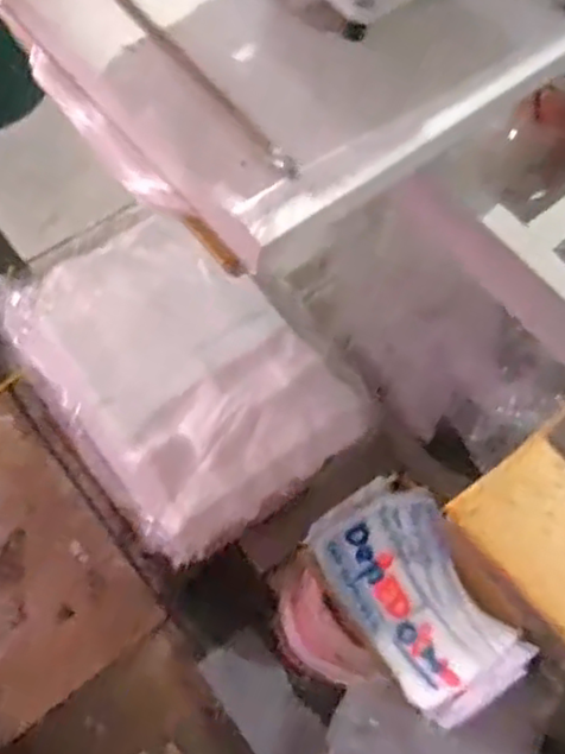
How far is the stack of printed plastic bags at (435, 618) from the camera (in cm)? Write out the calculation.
Endpoints: (348, 496), (492, 705)
Actual size ≈ 31.4 cm
Size in the image = √((492 − 348)² + (705 − 496)²) = 254 px
Focal length ≈ 780 px
Distance = focal length × actual size / size in the image = 780 × 31.4 / 254 = 96.4 cm
